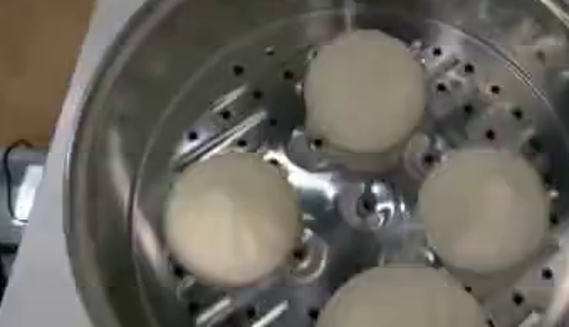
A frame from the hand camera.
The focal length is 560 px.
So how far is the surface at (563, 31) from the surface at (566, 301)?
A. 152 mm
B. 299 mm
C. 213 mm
A. 152 mm

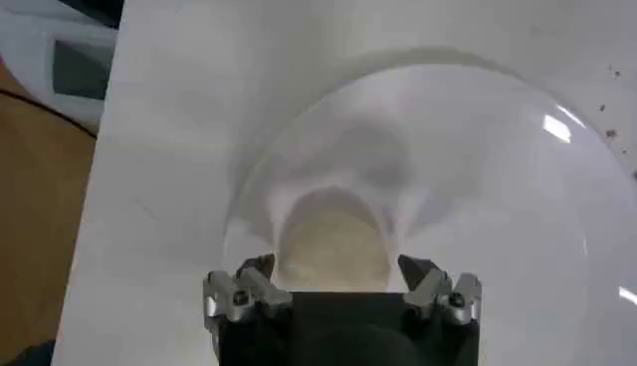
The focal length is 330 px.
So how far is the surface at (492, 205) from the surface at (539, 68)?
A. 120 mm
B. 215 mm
A. 120 mm

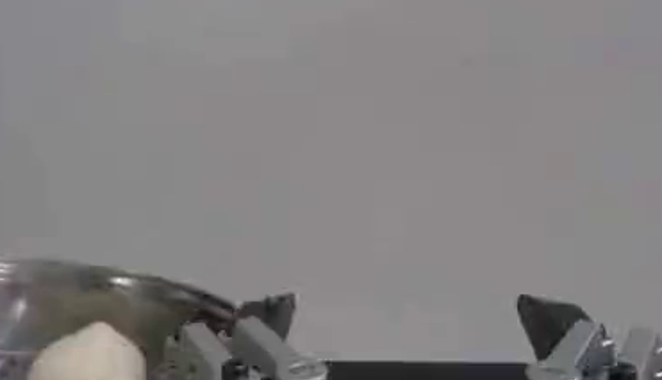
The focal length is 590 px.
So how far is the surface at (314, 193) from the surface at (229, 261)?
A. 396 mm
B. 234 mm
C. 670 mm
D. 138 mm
D. 138 mm

